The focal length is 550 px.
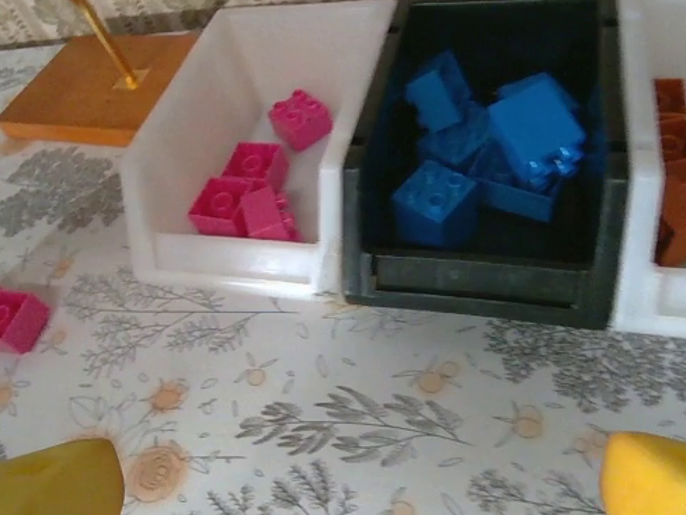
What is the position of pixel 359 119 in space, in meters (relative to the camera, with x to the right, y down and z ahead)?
(0.008, -0.067, 0.266)

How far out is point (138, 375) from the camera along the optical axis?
0.301 meters

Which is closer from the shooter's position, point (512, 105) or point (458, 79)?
point (512, 105)

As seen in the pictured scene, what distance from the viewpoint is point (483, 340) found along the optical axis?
0.886 feet

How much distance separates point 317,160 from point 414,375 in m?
0.167

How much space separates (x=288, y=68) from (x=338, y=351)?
20.1 cm

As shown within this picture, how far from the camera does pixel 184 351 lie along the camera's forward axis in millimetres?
303

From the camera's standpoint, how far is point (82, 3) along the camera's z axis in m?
0.390

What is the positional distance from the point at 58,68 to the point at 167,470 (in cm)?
38.6

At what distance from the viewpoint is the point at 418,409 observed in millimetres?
257

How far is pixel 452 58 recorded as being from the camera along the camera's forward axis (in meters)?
0.330

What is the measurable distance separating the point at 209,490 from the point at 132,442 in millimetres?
52

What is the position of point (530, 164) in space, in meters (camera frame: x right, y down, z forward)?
(0.091, -0.045, 0.263)

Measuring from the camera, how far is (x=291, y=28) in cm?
34.8

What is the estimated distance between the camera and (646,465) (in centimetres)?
8.0

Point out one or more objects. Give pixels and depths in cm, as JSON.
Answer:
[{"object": "black tray", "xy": [491, 292], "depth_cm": 24.6}]

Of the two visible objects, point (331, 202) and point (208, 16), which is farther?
point (208, 16)

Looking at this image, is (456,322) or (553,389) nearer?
(553,389)
